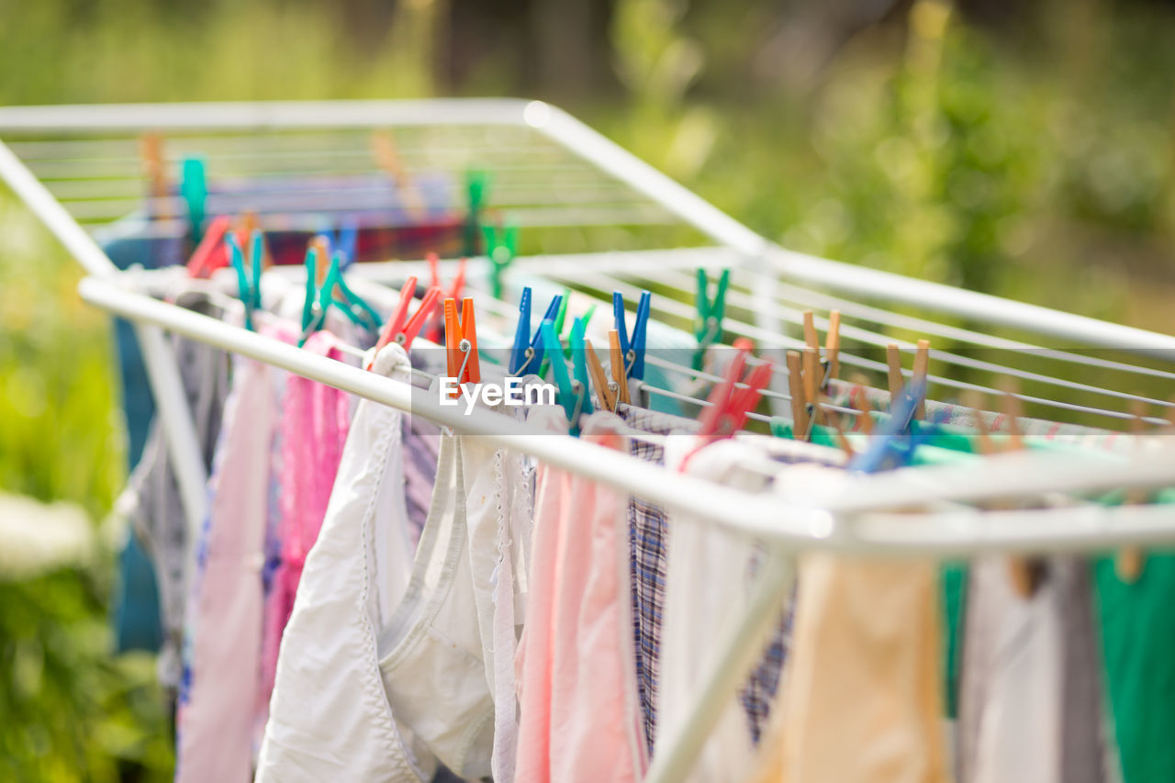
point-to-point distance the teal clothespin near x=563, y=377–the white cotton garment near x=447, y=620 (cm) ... 16
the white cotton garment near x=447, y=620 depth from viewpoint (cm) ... 97
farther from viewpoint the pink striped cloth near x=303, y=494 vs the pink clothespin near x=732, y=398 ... pink striped cloth
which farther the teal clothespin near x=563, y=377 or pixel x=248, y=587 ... pixel x=248, y=587
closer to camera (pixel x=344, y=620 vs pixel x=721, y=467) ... pixel x=721, y=467
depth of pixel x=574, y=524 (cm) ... 91
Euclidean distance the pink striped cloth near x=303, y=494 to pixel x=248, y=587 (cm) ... 9
